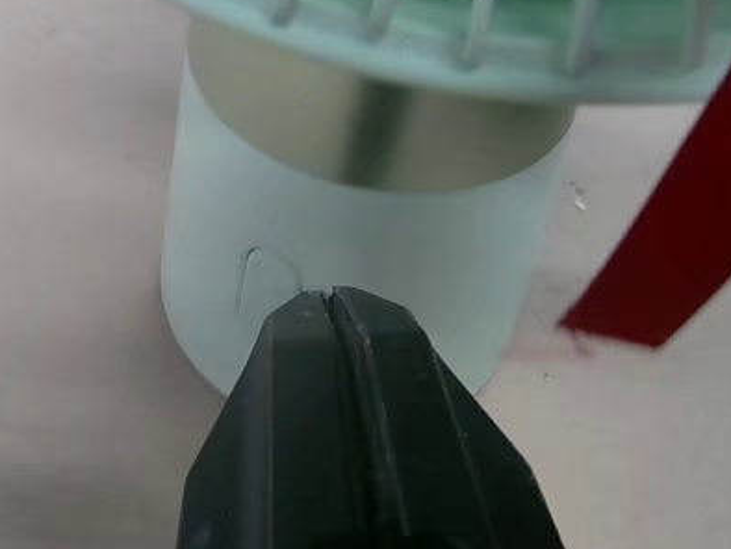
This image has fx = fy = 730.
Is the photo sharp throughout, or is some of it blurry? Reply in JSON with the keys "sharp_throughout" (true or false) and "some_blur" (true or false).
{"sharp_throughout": false, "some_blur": true}

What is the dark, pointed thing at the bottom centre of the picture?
The gripper's closed jaws

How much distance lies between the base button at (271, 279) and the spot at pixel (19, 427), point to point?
That's roughly 5.7 cm.

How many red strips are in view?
One

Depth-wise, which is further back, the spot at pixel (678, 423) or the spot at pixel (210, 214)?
The spot at pixel (678, 423) is deeper.

